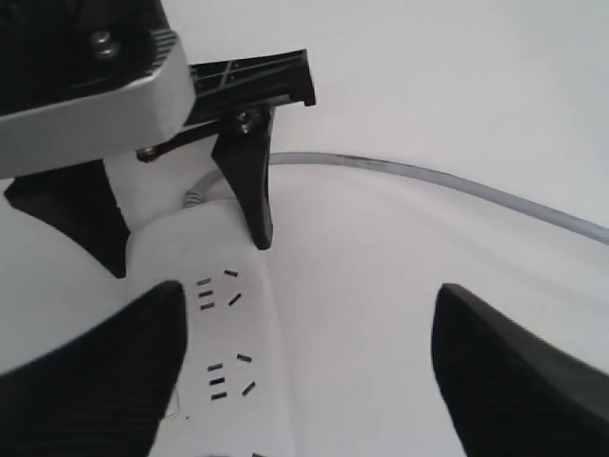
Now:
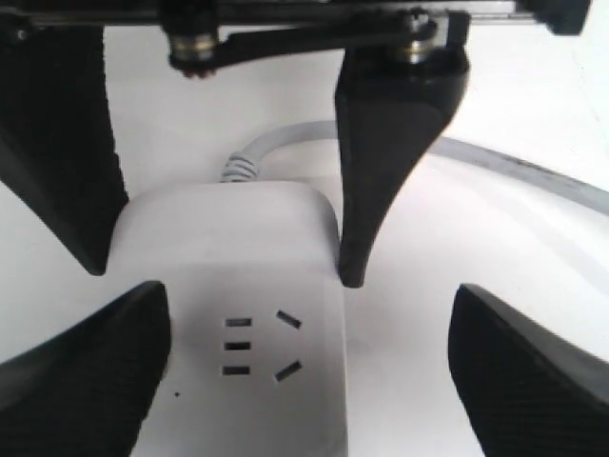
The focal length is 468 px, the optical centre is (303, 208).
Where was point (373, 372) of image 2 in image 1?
[294, 298]
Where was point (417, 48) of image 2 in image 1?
[244, 127]
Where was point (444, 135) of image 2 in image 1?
[316, 150]
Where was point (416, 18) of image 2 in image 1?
[238, 116]
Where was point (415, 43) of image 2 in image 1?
[243, 125]
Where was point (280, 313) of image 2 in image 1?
[226, 271]
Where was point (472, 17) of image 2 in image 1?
[270, 104]
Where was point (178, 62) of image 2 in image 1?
[140, 158]
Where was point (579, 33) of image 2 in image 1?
[315, 103]
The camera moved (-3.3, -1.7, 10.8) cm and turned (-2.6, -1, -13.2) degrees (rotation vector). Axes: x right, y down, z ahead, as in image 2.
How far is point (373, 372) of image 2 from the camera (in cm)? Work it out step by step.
Match in image 1: (294, 298)
Lens distortion: small
Without the rotation = (294, 298) rotated by (2.6, 1, 13.2) degrees = (284, 273)
Parallax in y = 273 - 372 = -99 px
Pixels from centre = 273 - 208 = 65 px
Depth = (focal length * move down - pixels from centre * move ahead) / parallax = (468 * (-1.7) - 65 * 10.8) / (-99) = (-795.6 - 702) / (-99) = -1497.6 / (-99) = 15.1 cm
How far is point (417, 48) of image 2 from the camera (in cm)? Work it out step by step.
Match in image 1: (244, 127)
Lens distortion: small
Without the rotation = (244, 127) rotated by (2.6, 1, 13.2) degrees = (274, 95)
Parallax in x = 274 - 417 = -143 px
Pixels from centre = 274 - 303 = -29 px
Depth = (focal length * move right - pixels from centre * move ahead) / parallax = (468 * (-3.3) - (-29) * 10.8) / (-143) = (-1544.4 - (-313.2)) / (-143) = -1231.2 / (-143) = 8.6 cm
